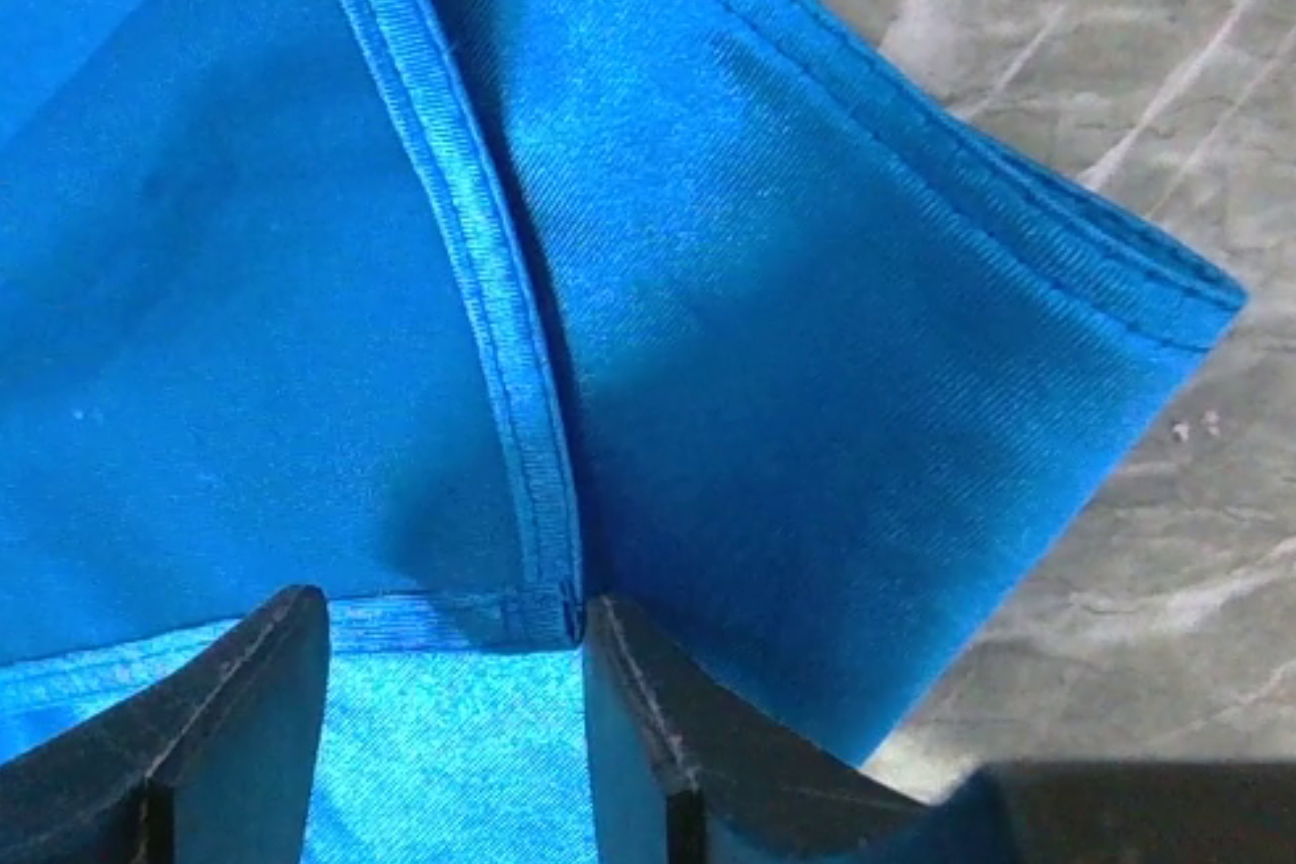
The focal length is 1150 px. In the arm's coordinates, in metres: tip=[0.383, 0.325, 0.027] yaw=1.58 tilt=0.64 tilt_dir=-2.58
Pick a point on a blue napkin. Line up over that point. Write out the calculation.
Blue napkin: pixel (119, 230)
Going straight down, the gripper lands at: (477, 590)
Error right in the picture ≈ -0.050 m
Error up in the picture ≈ 0.047 m
Picture right, in the arm's axes = (cos(yaw), sin(yaw)) = (cos(1.58), sin(1.58)) = (-0.009, 1.000)
Picture up, in the arm's axes = (-sin(yaw), cos(yaw)) = (-1.000, -0.009)
Move = error right × picture right + error up × picture up = -0.050 × (-0.009, 1.000) + 0.047 × (-1.000, -0.009) = (-0.047, -0.050) m
Target = tip + move = (0.383, 0.325) + (-0.047, -0.050) = (0.336, 0.275) m
Distance to move = √((-0.047)² + (-0.050)²) = 0.069 m
Lined up before the move (within 0.02 m)? 0.069 ≥ 0.02, so no
